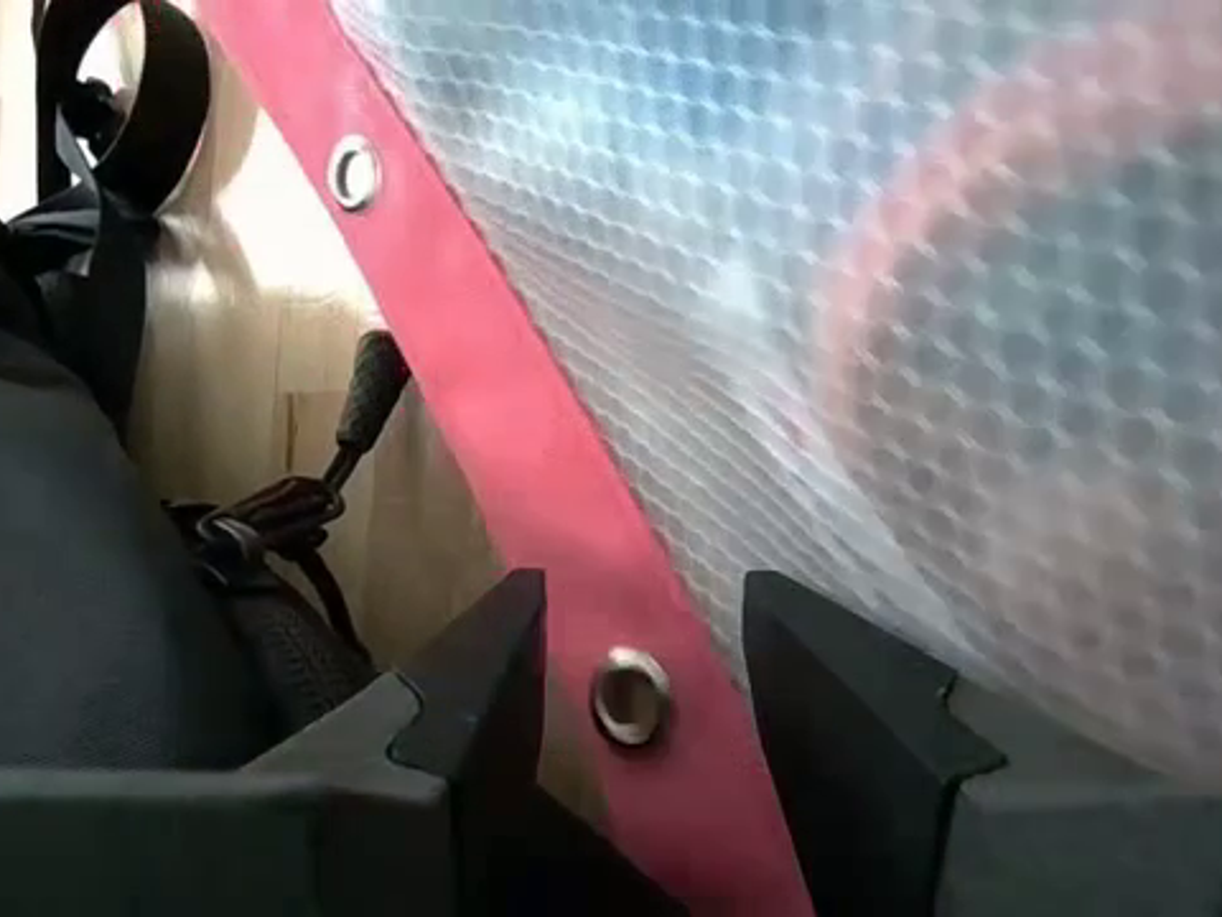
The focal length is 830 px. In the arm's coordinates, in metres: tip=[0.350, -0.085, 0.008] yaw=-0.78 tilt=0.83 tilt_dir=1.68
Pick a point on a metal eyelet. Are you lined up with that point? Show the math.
Metal eyelet: at (632, 694)
Spot straight below the gripper: (671, 608)
Gap right in the image ~ -0.006 m
Gap up in the image ~ -0.012 m
Image right, in the arm's axes = (cos(yaw), sin(yaw)) = (cos(-0.78), sin(-0.78)) = (0.711, -0.703)
Image up, in the arm's axes = (-sin(yaw), cos(yaw)) = (0.703, 0.711)
Move = gap right * image right + gap up * image up = -0.006 * (0.711, -0.703) + (-0.012) * (0.703, 0.711) = (-0.013, -0.004) m
Target = tip + move = (0.350, -0.085) + (-0.013, -0.004) = (0.337, -0.089) m
Length of the move = sqrt((-0.013)**2 + (-0.004)**2) = 0.014 m
Lined up (within 0.02 m)? 0.014 < 0.02, so yes
